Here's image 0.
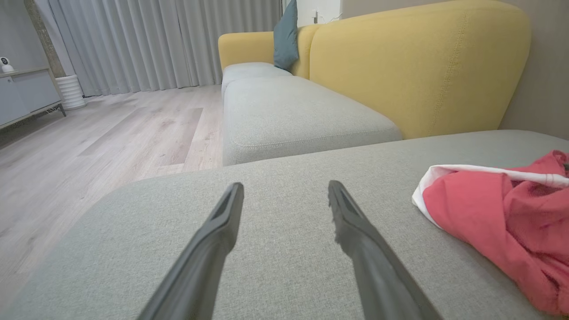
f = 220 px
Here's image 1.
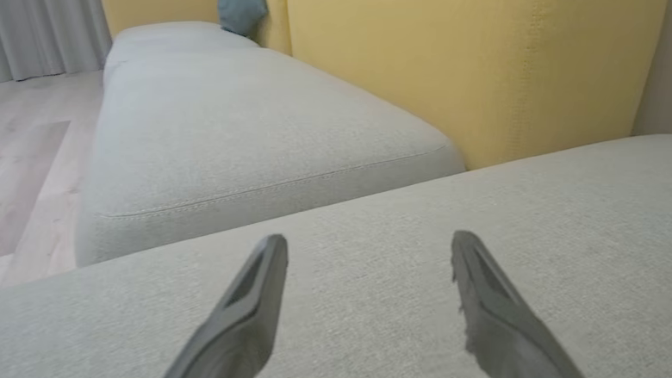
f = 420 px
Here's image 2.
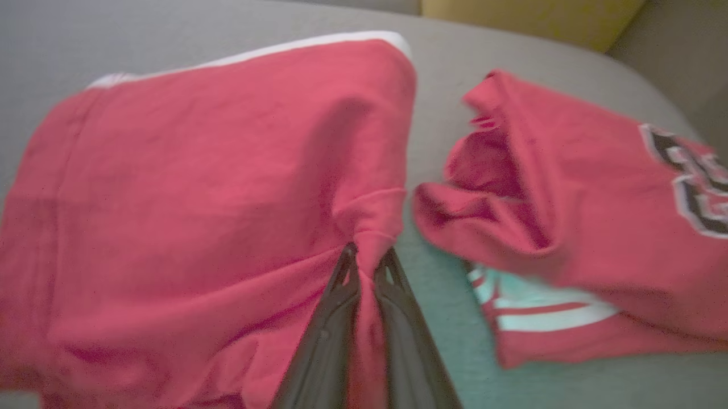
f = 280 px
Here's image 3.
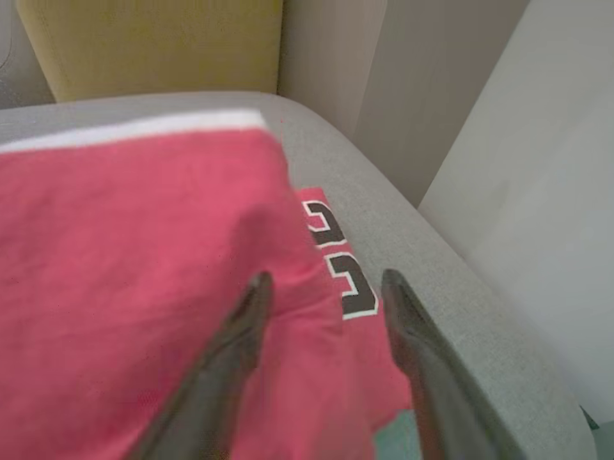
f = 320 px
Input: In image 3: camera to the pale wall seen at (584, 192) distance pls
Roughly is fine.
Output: 38 cm.
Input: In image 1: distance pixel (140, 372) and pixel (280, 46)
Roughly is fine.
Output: 155 cm.
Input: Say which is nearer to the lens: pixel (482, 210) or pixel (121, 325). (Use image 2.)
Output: Pixel (121, 325).
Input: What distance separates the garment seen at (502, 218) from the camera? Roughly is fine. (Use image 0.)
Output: 19 cm.
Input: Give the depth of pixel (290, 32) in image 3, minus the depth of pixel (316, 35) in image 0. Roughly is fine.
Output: -90 cm.
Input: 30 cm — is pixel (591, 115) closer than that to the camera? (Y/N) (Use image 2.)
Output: Y.
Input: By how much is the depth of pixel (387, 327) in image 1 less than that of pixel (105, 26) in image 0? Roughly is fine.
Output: 255 cm.
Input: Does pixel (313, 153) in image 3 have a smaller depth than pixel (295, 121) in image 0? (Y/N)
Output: Y.
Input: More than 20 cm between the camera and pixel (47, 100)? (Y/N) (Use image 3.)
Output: Y.
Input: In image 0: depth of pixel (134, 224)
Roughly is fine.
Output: 29 cm.
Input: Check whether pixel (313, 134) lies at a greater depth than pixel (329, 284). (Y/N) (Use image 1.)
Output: Y.
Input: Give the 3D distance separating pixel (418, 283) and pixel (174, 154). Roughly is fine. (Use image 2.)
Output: 12 cm.
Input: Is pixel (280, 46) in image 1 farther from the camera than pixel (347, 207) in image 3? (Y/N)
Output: Y.
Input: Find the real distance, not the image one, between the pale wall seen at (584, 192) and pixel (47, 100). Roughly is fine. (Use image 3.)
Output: 73 cm.
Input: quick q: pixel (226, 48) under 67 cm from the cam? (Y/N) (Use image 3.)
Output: Y.
